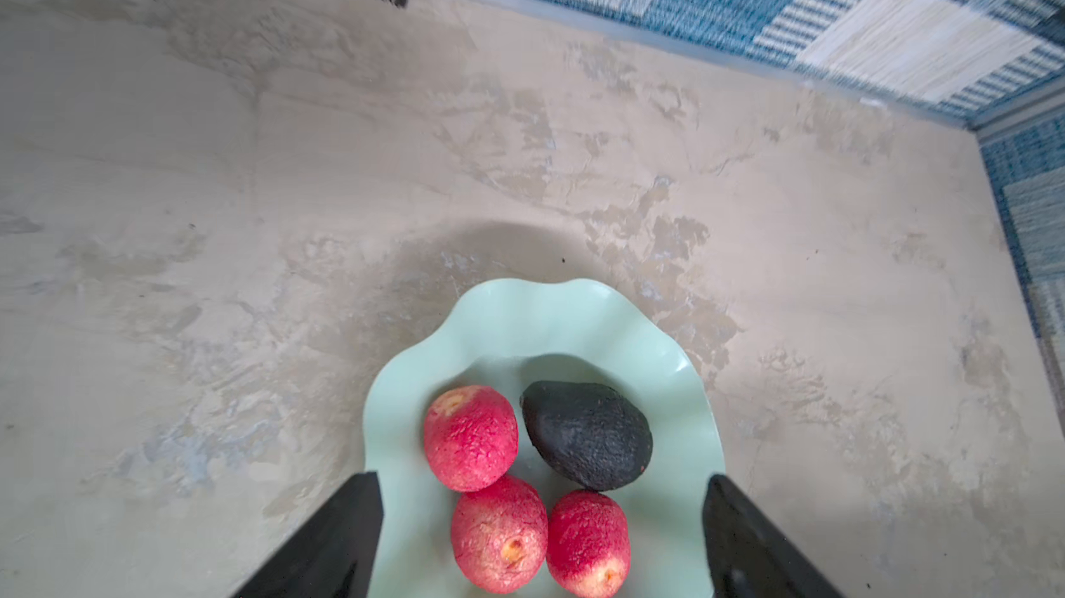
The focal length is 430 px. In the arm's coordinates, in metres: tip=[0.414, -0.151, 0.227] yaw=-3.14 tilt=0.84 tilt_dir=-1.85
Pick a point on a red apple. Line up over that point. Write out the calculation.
Red apple: at (471, 432)
Where the gripper would land: (450, 449)
Offset right in the image ~ 0.011 m
Offset up in the image ~ 0.008 m
Image right, in the arm's axes = (cos(yaw), sin(yaw)) = (cos(-3.14), sin(-3.14)) = (-1.000, -0.002)
Image up, in the arm's axes = (-sin(yaw), cos(yaw)) = (0.002, -1.000)
Move = offset right * image right + offset up * image up = 0.011 * (-1.000, -0.002) + 0.008 * (0.002, -1.000) = (-0.011, -0.008) m
Goal = tip + move = (0.414, -0.151) + (-0.011, -0.008) = (0.403, -0.159) m
Length of the move = sqrt((-0.011)**2 + (-0.008)**2) = 0.014 m
Lined up already (within 0.02 m)? 0.014 < 0.02, so yes
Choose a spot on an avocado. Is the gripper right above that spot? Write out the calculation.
Avocado: at (589, 434)
Where the gripper would land: (450, 449)
Offset right in the image ~ 0.084 m
Offset up in the image ~ 0.006 m
Image right, in the arm's axes = (cos(yaw), sin(yaw)) = (cos(-3.14), sin(-3.14)) = (-1.000, -0.002)
Image up, in the arm's axes = (-sin(yaw), cos(yaw)) = (0.002, -1.000)
Move = offset right * image right + offset up * image up = 0.084 * (-1.000, -0.002) + 0.006 * (0.002, -1.000) = (-0.084, -0.006) m
Goal = tip + move = (0.414, -0.151) + (-0.084, -0.006) = (0.330, -0.157) m
Length of the move = sqrt((-0.084)**2 + (-0.006)**2) = 0.084 m
Lined up (within 0.02 m)? 0.084 >= 0.02, so no
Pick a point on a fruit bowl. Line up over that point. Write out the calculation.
Fruit bowl: at (522, 331)
Where the gripper would land: (450, 449)
Offset right in the image ~ 0.045 m
Offset up in the image ~ 0.066 m
Image right, in the arm's axes = (cos(yaw), sin(yaw)) = (cos(-3.14), sin(-3.14)) = (-1.000, -0.002)
Image up, in the arm's axes = (-sin(yaw), cos(yaw)) = (0.002, -1.000)
Move = offset right * image right + offset up * image up = 0.045 * (-1.000, -0.002) + 0.066 * (0.002, -1.000) = (-0.045, -0.066) m
Goal = tip + move = (0.414, -0.151) + (-0.045, -0.066) = (0.369, -0.217) m
Length of the move = sqrt((-0.045)**2 + (-0.066)**2) = 0.080 m
Lined up already (within 0.02 m)? 0.080 >= 0.02, so no
